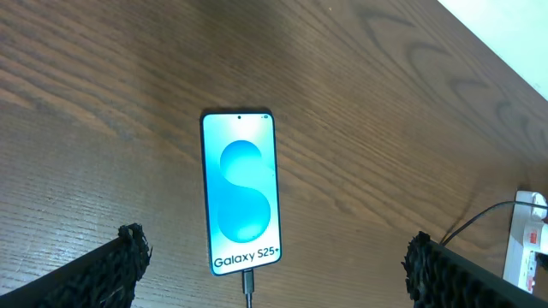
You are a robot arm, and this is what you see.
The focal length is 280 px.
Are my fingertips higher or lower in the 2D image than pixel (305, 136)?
lower
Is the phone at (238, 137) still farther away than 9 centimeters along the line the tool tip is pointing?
yes
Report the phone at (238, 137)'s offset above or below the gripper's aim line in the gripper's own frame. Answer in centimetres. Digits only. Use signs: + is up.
-3.3
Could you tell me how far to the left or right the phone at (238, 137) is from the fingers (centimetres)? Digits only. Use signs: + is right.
-3.7
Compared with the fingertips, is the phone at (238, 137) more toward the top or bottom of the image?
top
